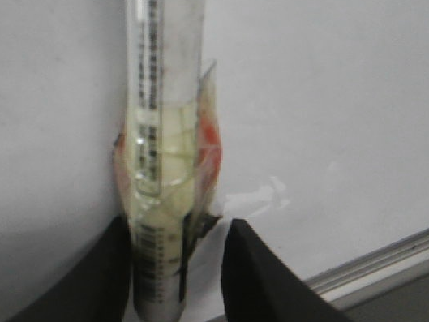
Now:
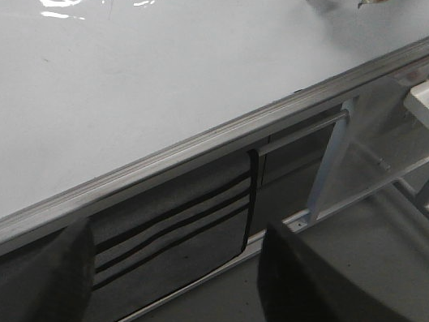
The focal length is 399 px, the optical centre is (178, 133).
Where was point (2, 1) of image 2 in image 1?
out of view
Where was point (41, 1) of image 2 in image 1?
out of view
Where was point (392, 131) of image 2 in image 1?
out of view
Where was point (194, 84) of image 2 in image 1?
[388, 144]
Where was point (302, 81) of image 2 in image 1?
out of view
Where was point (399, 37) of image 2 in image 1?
out of view
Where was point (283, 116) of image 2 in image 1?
out of view
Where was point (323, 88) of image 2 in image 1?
out of view
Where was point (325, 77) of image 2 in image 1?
out of view
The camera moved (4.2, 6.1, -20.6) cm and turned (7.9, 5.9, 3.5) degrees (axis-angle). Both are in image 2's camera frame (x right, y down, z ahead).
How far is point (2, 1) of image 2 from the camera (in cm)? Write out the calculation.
In image 1: out of view, so can't triangulate
Depth by eye ≈ 27.9 cm
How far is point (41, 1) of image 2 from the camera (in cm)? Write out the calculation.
In image 1: out of view, so can't triangulate
Depth by eye ≈ 28.7 cm
